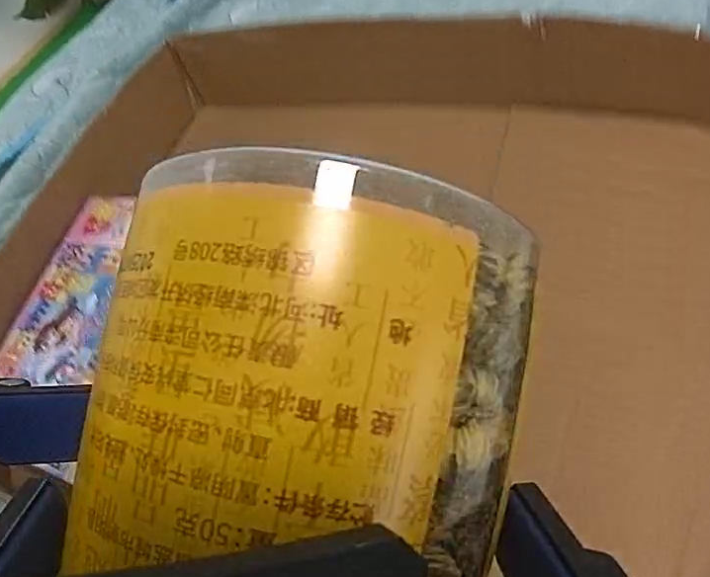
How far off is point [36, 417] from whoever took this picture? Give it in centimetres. 12.3
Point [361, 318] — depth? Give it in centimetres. 8.8
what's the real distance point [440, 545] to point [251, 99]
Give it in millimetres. 447
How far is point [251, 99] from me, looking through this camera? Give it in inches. 18.8
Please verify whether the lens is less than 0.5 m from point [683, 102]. Yes
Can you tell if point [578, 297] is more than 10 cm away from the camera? Yes
